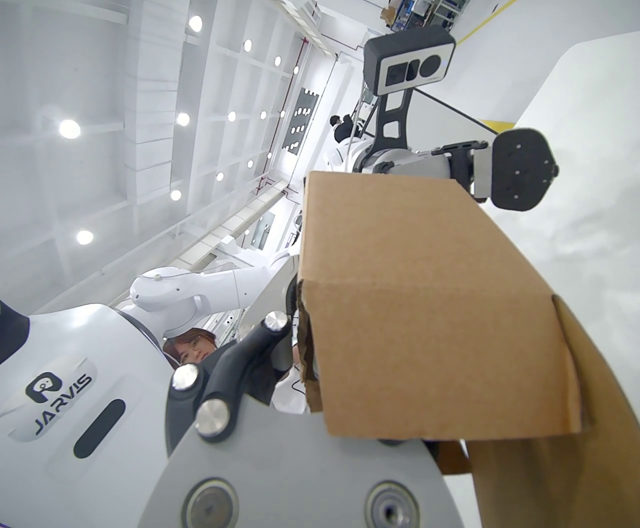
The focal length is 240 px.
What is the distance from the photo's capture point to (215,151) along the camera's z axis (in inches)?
207.21

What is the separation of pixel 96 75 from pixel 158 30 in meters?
1.10

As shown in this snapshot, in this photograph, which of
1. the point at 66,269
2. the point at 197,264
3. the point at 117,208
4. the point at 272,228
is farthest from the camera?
the point at 272,228

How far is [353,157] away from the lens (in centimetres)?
28.9

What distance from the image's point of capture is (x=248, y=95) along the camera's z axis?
522.3cm

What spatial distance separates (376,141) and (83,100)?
4.40 metres

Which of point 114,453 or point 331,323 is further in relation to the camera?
point 114,453

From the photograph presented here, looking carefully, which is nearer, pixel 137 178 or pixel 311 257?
pixel 311 257

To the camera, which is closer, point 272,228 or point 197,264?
point 197,264

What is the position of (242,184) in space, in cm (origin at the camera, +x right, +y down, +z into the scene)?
(-207.2, -191.9, 666.1)

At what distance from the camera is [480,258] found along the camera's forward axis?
80 mm

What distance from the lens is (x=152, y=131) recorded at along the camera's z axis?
3824 millimetres

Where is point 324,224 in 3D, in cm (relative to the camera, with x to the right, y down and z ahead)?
(0.3, -1.0, 9.0)

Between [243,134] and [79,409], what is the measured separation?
21.486 ft

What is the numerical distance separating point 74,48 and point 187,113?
1.96 meters

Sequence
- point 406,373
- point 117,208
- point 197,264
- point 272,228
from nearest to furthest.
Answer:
point 406,373 < point 117,208 < point 197,264 < point 272,228

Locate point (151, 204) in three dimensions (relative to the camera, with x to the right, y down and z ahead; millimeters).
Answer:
(-3215, -939, 4526)

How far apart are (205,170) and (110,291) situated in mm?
3094

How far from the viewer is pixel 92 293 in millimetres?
3922

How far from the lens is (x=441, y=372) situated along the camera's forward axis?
2.41 inches

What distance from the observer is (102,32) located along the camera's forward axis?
2.60 meters

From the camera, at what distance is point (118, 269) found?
14.117 ft

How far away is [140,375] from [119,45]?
4.58 meters
